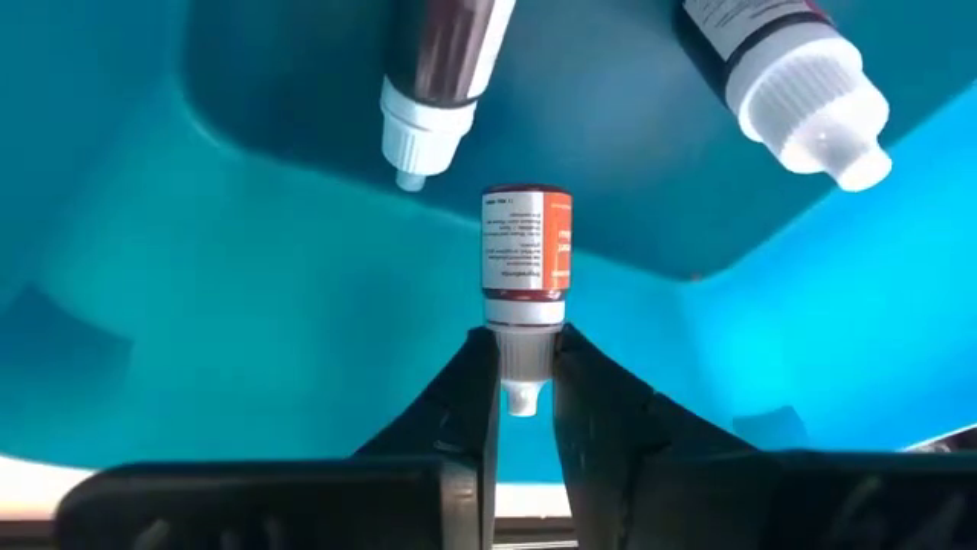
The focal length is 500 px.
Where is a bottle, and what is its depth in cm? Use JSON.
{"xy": [449, 31], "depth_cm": 7.7}
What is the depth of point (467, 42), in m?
0.079
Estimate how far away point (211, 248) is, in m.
0.108
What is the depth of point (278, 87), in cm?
10.4
